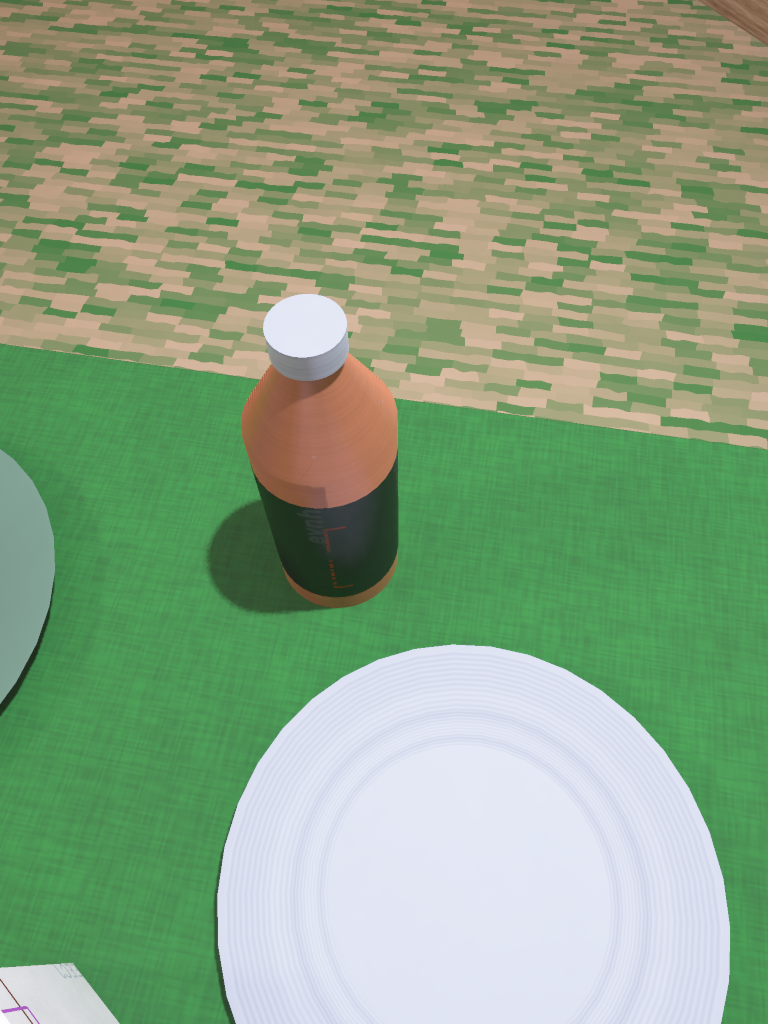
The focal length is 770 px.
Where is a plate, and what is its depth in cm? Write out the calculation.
Location: (470, 858)
Endpoints: (228, 834), (709, 834)
Size in the image = 709 - 228 = 481 px
Real size ≈ 21.9 cm
Depth = focal length · real size / size in the image = 770 · 21.9 / 481 = 35.1 cm
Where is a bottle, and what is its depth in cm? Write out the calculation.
Location: (324, 456)
Endpoints: (246, 451), (397, 451)
Size in the image = 397 - 246 = 151 px
Real size ≈ 6.3 cm
Depth = focal length · real size / size in the image = 770 · 6.3 / 151 = 32.1 cm
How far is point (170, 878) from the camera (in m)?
0.36
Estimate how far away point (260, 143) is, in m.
2.06
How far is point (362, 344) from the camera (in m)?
1.72
